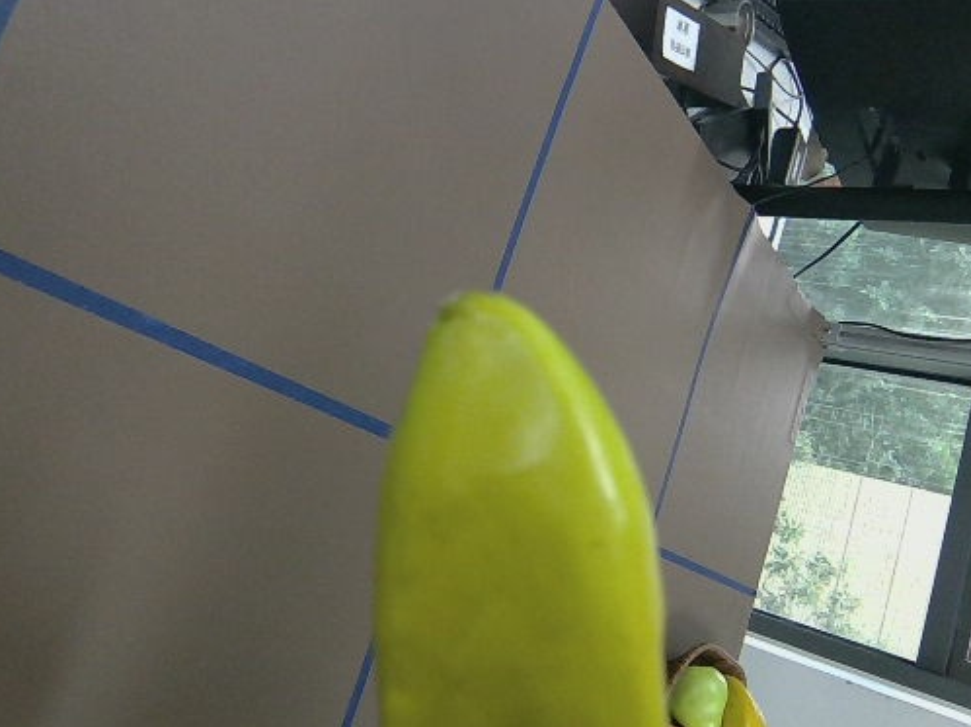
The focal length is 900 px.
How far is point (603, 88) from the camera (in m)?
0.754
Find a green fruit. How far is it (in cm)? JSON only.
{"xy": [697, 698], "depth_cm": 96.9}
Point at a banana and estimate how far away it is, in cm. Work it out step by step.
Location: (519, 611)
Edge pixels: (378, 539), (655, 532)
Size in pixels = √((655 − 378)² + (539 − 532)²) = 277 px
Actual size ≈ 4.3 cm
Depth = focal length × actual size / size in pixels = 900 × 4.3 / 277 = 14.0 cm
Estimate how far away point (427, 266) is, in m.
0.616
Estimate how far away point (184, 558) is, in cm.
49.5
